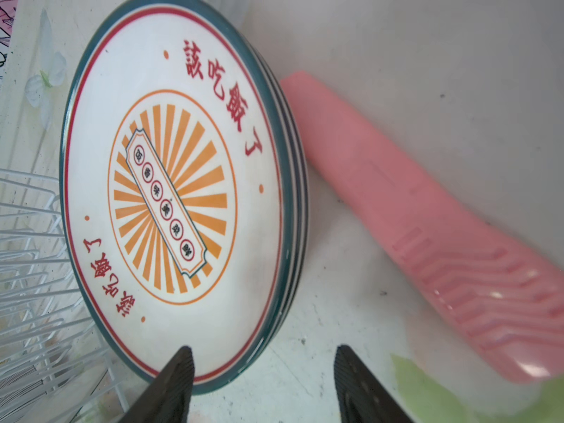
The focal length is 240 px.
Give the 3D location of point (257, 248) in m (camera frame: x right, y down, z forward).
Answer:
(-0.012, 0.017, 0.110)

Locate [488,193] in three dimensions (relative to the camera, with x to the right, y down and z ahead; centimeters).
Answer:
(7.3, -0.6, 9.1)

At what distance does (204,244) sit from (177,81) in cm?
8.5

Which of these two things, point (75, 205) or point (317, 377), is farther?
point (75, 205)

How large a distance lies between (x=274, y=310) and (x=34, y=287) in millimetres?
395

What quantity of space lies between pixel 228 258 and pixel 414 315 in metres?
0.088

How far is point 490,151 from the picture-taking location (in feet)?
0.297

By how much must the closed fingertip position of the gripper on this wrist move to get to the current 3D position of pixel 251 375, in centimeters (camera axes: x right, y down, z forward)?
(-1.1, 4.2, 5.3)

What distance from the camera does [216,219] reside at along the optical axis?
0.127m

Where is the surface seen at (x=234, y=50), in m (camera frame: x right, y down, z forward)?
(-0.019, -0.058, 0.093)

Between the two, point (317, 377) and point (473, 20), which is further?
point (317, 377)

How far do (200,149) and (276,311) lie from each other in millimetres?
89

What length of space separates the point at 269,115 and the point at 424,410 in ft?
0.431

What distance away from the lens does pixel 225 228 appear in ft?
0.407

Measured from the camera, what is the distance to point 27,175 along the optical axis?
11.21 inches

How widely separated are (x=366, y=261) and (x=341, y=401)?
0.173ft

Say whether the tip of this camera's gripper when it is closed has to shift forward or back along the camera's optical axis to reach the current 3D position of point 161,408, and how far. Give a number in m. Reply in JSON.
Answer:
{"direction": "back", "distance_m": 0.032}

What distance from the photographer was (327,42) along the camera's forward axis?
4.48 inches

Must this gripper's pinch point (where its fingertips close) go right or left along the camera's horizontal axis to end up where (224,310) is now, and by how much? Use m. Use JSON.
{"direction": "left", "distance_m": 0.023}

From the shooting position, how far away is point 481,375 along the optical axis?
0.094 m

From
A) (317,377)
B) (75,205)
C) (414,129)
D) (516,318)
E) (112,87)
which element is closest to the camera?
(516,318)

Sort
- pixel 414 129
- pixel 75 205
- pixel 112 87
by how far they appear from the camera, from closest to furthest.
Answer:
pixel 414 129 < pixel 112 87 < pixel 75 205

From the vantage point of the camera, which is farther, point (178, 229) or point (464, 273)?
point (178, 229)

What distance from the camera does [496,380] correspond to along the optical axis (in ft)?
0.303

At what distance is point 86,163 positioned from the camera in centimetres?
17.1

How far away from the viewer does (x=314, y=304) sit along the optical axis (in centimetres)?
12.3

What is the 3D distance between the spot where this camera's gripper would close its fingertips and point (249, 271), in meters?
0.036
